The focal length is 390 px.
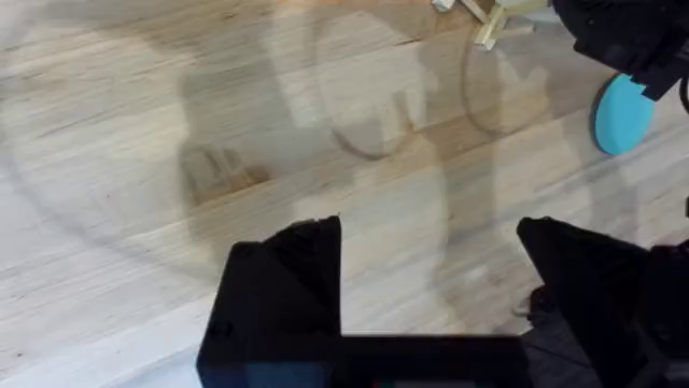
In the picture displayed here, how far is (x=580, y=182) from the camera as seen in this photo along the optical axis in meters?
0.554

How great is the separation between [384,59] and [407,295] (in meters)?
0.279

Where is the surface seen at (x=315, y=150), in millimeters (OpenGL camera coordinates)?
(-25, 47, -390)

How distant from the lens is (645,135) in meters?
0.581

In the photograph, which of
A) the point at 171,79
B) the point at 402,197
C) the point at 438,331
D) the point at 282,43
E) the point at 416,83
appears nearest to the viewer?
the point at 171,79

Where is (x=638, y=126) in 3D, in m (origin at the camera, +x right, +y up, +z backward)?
(0.425, 0.102, -0.559)

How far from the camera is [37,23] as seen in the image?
0.928ft

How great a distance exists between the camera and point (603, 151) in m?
0.552

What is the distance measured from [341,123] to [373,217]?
0.365ft

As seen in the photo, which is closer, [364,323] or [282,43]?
[282,43]

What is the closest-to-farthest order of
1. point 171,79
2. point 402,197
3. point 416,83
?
point 171,79 → point 416,83 → point 402,197

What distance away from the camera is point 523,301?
57.6cm

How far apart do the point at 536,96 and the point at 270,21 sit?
0.332 meters

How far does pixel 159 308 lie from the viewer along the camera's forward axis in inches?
14.66

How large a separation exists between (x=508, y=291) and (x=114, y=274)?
1.611ft

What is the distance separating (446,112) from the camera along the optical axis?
437 mm

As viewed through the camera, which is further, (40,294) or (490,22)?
(490,22)

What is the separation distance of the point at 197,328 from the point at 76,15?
0.289 m

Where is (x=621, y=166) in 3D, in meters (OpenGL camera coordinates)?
(0.415, 0.046, -0.579)

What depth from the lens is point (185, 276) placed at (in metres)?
0.374

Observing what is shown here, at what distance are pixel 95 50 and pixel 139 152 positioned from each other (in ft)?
0.272

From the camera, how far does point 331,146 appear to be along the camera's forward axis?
39.5cm
